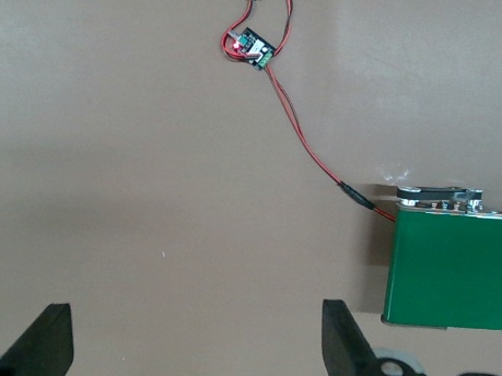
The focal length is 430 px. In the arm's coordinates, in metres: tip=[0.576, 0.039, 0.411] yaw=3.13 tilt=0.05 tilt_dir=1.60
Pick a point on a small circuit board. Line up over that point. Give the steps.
Small circuit board: pixel (258, 50)
Going straight down, the gripper lands at: (218, 154)
Error right in the image ≈ 0.055 m
Error up in the image ≈ 0.138 m
Image right, in the arm's axes = (cos(yaw), sin(yaw)) = (cos(3.13), sin(3.13)) = (-1.000, 0.012)
Image up, in the arm's axes = (-sin(yaw), cos(yaw)) = (-0.012, -1.000)
Move = error right × image right + error up × image up = 0.055 × (-1.000, 0.012) + 0.138 × (-0.012, -1.000) = (-0.057, -0.137) m
New position = tip + move = (0.576, 0.039) + (-0.057, -0.137) = (0.519, -0.098) m
Distance to move = √((-0.057)² + (-0.137)²) = 0.148 m
Lined up already (within 0.02 m)? 0.148 ≥ 0.02, so no
